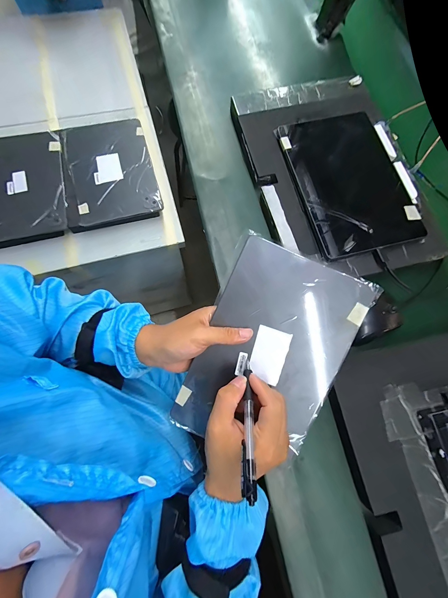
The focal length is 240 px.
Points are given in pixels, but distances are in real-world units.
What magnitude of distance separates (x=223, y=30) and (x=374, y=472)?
2.904ft

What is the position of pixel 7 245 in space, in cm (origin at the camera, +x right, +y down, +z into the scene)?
(-42.5, -10.6, 48.1)

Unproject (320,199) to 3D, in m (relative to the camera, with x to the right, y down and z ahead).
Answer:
(0.154, -0.158, 0.389)

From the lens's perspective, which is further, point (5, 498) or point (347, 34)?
point (347, 34)

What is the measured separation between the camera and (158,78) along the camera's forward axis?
1.01 m

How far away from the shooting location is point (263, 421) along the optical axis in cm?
23.7

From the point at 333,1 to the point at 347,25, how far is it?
25.8cm

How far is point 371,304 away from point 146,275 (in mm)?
548

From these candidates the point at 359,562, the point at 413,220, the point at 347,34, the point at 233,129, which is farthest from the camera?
the point at 347,34

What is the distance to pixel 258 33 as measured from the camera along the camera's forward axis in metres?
0.54

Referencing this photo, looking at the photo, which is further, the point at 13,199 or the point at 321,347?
the point at 13,199

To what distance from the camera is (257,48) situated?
1.717 feet

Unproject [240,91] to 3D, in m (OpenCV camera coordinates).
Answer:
(0.031, -0.394, 0.466)

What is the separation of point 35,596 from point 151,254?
1.611ft

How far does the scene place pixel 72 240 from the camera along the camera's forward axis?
1.701 ft

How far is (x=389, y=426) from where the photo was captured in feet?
1.04

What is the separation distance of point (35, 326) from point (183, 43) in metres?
0.66

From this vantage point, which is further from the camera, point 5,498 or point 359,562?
point 359,562

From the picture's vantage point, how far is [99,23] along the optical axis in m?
0.66

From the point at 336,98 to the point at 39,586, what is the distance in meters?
0.72

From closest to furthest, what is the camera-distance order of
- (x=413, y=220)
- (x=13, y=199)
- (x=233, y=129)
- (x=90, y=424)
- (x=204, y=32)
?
1. (x=90, y=424)
2. (x=413, y=220)
3. (x=233, y=129)
4. (x=13, y=199)
5. (x=204, y=32)

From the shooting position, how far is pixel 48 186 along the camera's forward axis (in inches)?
19.51

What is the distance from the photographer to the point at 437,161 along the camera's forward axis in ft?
1.97
